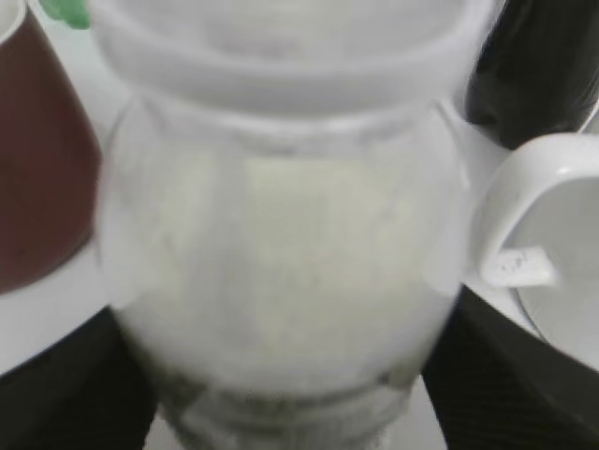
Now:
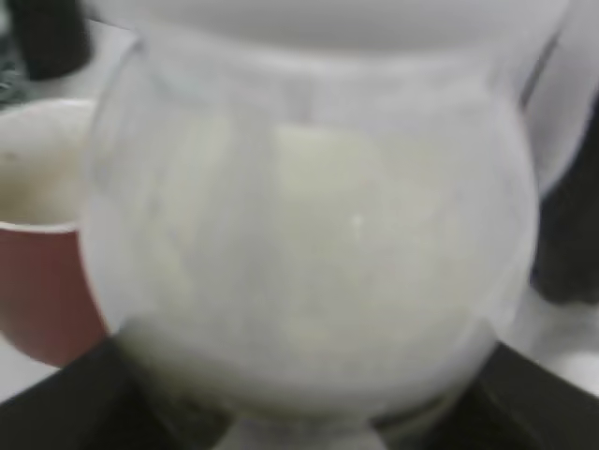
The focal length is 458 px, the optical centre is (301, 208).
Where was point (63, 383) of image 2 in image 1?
on the gripper
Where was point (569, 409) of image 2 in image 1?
on the gripper
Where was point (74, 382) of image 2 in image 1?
on the gripper
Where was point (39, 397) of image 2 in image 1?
on the gripper
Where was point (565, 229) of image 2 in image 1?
[503, 41]
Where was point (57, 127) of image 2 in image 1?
out of view
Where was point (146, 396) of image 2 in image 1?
on the gripper
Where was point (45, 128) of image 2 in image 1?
out of view
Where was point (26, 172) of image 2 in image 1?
out of view
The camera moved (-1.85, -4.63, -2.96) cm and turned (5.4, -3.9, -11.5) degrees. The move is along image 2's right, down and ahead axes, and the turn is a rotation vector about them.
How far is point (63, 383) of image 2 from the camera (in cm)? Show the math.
Match in image 1: it moves with the camera, so can't triangulate
Estimated depth ≈ 7.1 cm
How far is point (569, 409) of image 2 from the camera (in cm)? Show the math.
Match in image 1: it moves with the camera, so can't triangulate
Estimated depth ≈ 6.2 cm
